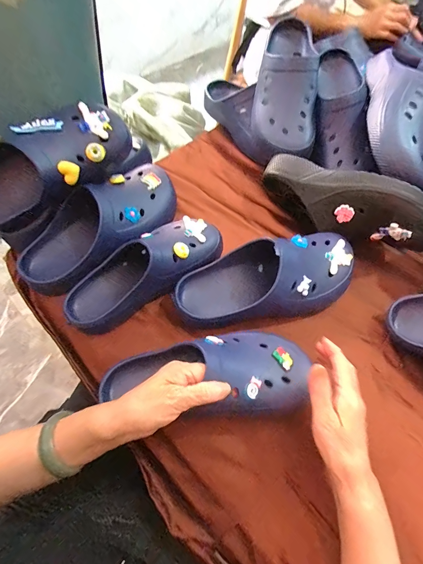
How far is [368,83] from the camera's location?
0.521m

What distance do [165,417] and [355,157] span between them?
51.5 centimetres

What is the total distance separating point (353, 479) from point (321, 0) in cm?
123.3

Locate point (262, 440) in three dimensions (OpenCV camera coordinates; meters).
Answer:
(0.063, 0.198, 0.371)

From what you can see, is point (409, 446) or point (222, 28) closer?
point (409, 446)

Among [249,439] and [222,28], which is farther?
[222,28]

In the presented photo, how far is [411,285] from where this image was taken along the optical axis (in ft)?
1.627

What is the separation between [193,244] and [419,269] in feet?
1.288

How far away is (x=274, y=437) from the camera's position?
0.369 metres

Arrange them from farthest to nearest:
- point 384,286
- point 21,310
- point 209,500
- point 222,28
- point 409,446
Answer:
point 222,28
point 21,310
point 384,286
point 409,446
point 209,500

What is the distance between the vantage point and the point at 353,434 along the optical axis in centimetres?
29.7

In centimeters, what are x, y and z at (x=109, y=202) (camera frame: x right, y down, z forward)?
(-15.8, -12.3, 45.9)

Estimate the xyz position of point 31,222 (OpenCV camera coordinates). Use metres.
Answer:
(-0.278, -0.092, 0.460)

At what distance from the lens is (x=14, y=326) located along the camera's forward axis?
41.20 inches

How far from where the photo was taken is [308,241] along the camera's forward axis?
46.2 cm

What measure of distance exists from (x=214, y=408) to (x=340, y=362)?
6.02 inches

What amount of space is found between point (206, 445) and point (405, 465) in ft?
0.851

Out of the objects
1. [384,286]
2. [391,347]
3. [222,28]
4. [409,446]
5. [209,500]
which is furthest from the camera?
[222,28]

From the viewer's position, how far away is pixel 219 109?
2.250 feet

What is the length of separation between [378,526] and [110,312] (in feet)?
1.228

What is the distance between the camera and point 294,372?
34.8cm

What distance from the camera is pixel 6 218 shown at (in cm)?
43.0

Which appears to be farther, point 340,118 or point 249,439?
point 340,118
